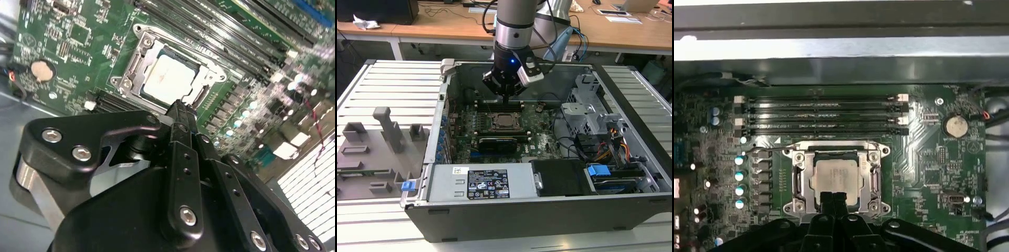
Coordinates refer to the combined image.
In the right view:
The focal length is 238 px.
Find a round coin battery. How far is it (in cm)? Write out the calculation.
Location: (955, 124)
Edge pixels: (943, 126), (968, 126)
Apparent size = 968 − 943 = 25 px
Real size ≈ 2.3 cm
Distance = focal length × real size ÷ apparent size = 238 × 2.3 ÷ 25 = 21.9 cm
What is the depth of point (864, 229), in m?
0.104
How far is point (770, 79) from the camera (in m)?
0.214
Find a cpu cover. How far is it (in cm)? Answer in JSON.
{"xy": [801, 174], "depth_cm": 22.2}
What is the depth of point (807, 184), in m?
0.221
